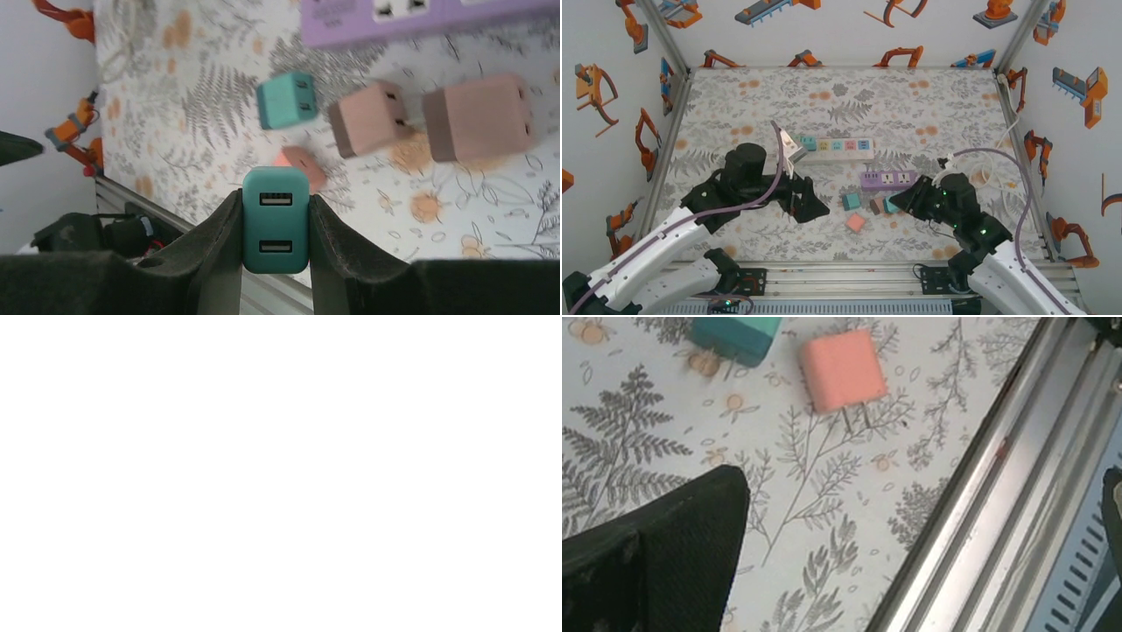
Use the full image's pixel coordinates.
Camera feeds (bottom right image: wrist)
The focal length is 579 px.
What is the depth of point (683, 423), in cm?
31.2
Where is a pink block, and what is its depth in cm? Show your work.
Location: (844, 373)
Endpoints: (805, 381), (878, 359)
Size in the image = √((878 - 805)² + (381 - 359)²) = 76 px
Real size ≈ 4.4 cm
Distance = focal length · real size / size in the image = 579 · 4.4 / 76 = 33.5 cm
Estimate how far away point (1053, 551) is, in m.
0.408
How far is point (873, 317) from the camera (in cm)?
37.6
